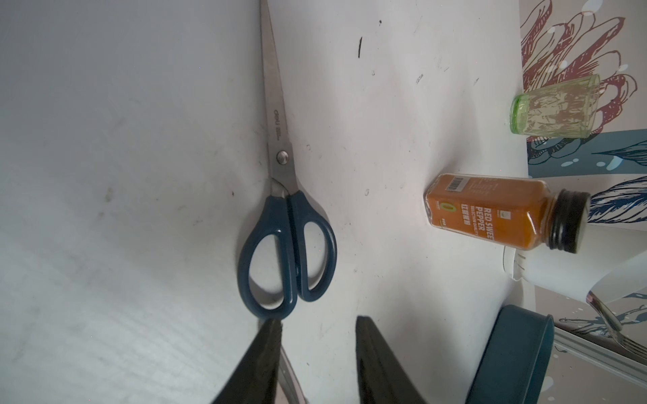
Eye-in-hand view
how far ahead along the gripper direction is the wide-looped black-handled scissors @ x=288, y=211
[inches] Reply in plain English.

The along-axis distance from the fingertips to the wide-looped black-handled scissors @ x=288, y=211 works out to 2.2 in.

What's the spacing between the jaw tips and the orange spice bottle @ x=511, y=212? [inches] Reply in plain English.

Measured at the fingertips, my distance to the orange spice bottle @ x=511, y=212 is 6.7 in.

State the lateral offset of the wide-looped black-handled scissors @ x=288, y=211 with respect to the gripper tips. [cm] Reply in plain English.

The side-to-side move that centers the gripper on the wide-looped black-handled scissors @ x=288, y=211 is 1.9 cm left.

